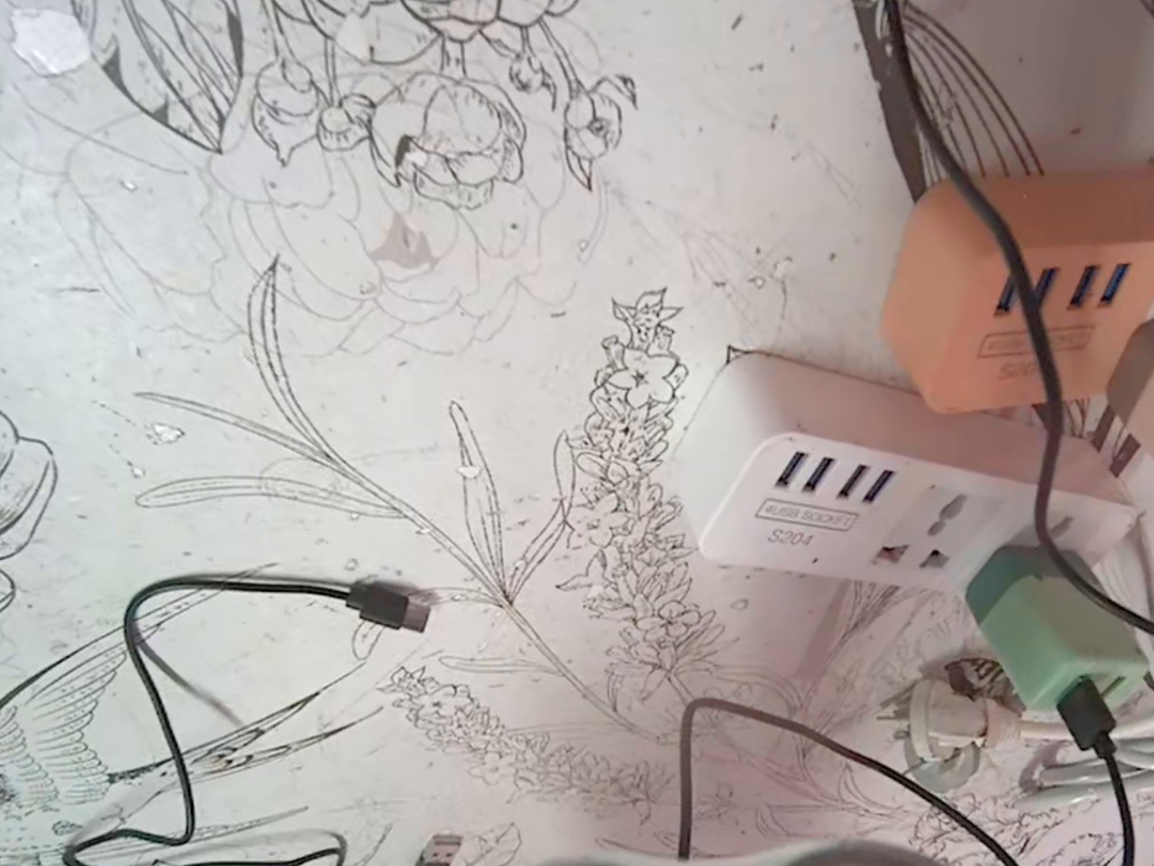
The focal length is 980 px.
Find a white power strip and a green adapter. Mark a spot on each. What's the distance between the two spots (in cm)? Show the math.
White power strip: at (831, 483), depth ≈ 27.7 cm
Green adapter: at (1054, 640), depth ≈ 30.3 cm
Offset across the image ≈ 8.5 cm
Depth offset = 30.3 - 27.7 = 2.6 cm
Total distance = √(offset across the image² + depth offset²) = √(8.5² + 2.6²) = 8.9 cm
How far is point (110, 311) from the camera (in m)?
0.215
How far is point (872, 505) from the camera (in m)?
0.289
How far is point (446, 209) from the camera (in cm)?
22.1
